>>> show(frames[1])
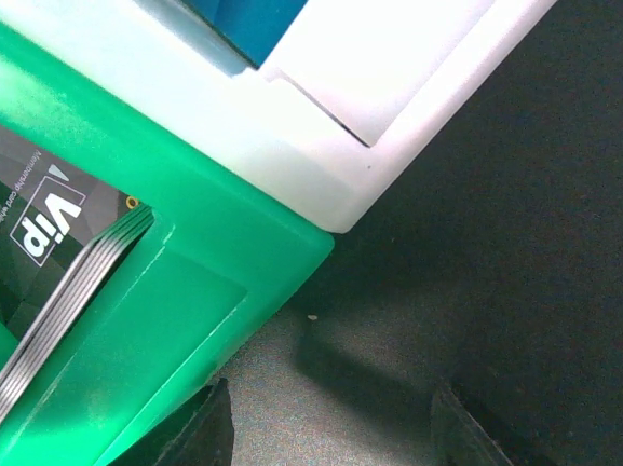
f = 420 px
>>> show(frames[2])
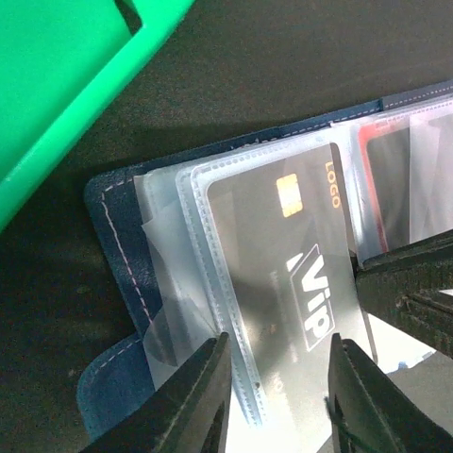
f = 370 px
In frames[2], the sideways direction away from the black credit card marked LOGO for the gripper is left.
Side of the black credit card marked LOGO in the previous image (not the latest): left.
